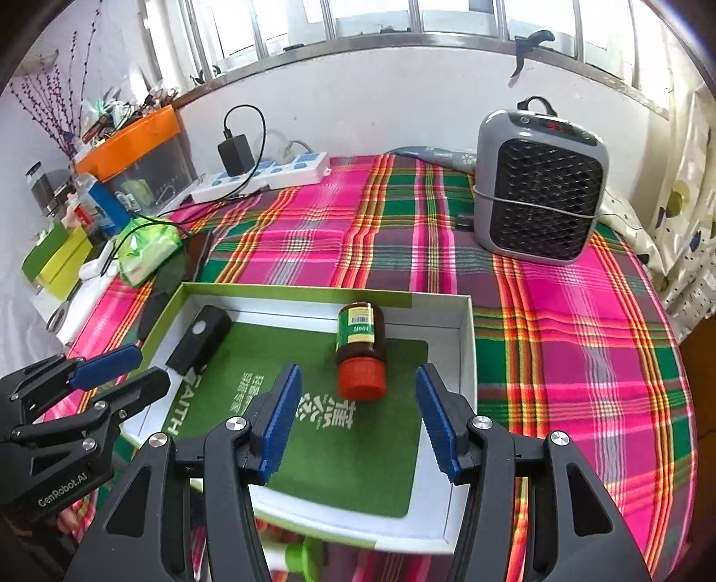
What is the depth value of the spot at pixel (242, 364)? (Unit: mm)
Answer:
191 millimetres
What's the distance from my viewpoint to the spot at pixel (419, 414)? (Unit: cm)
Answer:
15.1 centimetres
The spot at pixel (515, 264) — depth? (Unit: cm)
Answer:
21.8 centimetres
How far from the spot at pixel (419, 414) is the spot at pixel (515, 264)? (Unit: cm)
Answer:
16.1 centimetres
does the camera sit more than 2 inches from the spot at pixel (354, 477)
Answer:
Yes
